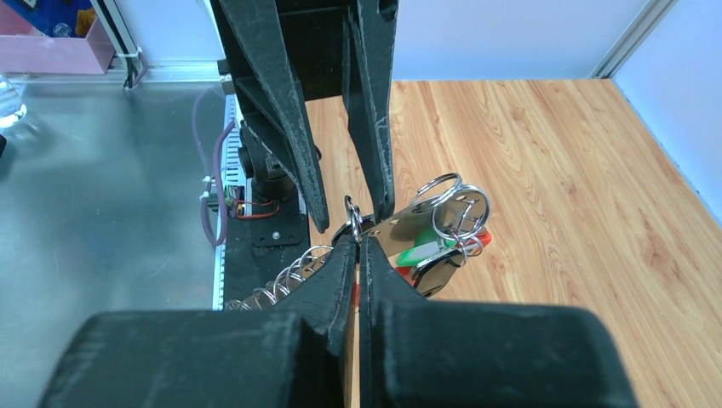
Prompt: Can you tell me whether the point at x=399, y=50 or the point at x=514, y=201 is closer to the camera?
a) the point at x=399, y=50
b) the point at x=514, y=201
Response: b

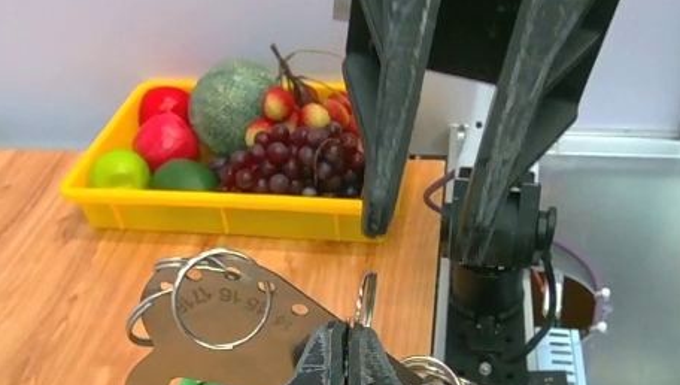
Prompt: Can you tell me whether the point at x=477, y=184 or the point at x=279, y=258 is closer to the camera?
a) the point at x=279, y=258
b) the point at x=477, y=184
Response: b

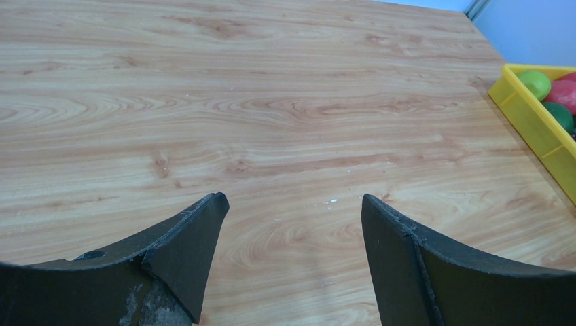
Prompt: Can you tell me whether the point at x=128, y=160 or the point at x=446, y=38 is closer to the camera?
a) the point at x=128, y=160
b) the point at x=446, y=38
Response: a

